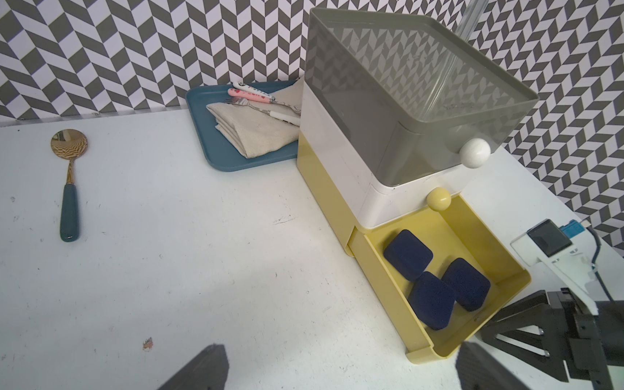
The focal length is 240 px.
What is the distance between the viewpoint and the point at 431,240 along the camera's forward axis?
0.393m

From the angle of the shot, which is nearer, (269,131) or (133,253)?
(133,253)

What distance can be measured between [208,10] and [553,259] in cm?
58.5

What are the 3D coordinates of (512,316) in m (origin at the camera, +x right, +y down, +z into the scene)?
(0.232, 0.131, 0.257)

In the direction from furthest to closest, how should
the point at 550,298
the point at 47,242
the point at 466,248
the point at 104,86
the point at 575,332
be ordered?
the point at 104,86 → the point at 466,248 → the point at 47,242 → the point at 550,298 → the point at 575,332

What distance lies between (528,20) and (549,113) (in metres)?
0.217

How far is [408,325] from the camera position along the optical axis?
0.912 ft

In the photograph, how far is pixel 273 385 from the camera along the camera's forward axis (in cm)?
25.2

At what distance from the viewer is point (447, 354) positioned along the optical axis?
24.9 cm

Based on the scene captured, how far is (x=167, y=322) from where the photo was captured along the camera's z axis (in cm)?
27.7

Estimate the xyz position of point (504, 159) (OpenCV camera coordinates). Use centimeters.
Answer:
(47.7, -8.3, 57.7)

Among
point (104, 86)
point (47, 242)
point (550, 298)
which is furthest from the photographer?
point (104, 86)

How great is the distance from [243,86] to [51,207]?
350 mm

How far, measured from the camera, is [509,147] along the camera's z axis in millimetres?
666

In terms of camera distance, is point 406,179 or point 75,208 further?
point 75,208

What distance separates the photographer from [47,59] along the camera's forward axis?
39.9cm

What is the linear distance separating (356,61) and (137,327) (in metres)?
0.346

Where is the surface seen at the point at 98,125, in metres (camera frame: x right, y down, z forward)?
(-0.353, -0.106, 0.442)

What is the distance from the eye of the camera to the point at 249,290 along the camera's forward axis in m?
0.308

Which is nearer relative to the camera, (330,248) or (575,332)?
(575,332)

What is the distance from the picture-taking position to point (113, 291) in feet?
0.953

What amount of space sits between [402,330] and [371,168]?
19.7 centimetres

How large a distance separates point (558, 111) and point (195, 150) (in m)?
0.811
